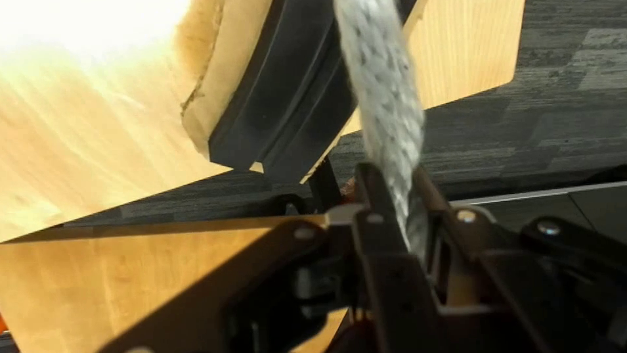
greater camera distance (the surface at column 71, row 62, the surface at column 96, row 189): the surface at column 96, row 189
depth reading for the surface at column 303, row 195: 174.9 centimeters
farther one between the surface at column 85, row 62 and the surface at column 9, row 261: the surface at column 9, row 261
